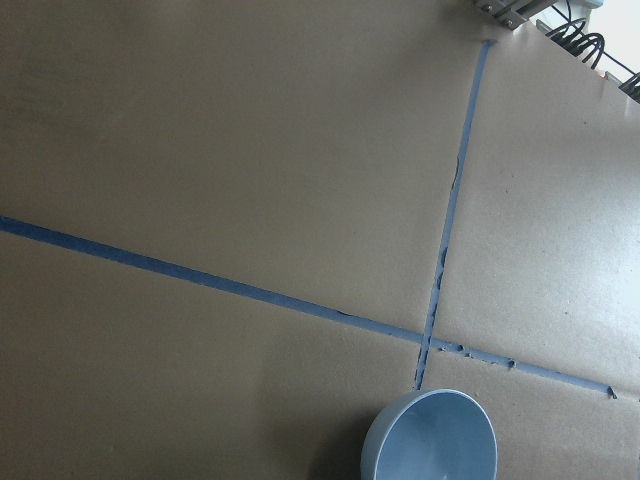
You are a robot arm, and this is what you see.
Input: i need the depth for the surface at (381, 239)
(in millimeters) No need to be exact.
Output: 449
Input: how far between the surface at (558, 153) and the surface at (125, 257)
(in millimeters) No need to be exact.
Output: 506
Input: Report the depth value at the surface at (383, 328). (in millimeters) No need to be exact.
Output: 443
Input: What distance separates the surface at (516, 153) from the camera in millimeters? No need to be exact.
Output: 538
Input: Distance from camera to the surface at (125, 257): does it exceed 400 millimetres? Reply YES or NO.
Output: NO.
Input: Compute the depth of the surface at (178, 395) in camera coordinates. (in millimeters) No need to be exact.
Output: 356
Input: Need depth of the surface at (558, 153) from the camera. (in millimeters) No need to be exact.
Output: 571
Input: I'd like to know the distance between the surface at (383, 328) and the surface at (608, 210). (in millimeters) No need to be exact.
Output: 379
